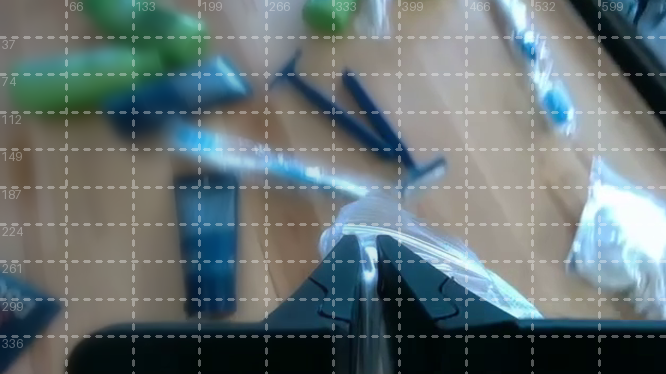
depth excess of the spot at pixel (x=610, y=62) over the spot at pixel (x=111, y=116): 87 millimeters
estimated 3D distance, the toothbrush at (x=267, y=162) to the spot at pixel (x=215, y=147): 38 millimeters
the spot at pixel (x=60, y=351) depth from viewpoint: 203 millimeters
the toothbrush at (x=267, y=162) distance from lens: 249 millimeters
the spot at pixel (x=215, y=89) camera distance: 260 millimeters
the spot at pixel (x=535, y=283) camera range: 240 millimeters
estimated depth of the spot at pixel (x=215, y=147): 244 millimeters
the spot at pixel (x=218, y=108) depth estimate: 268 millimeters
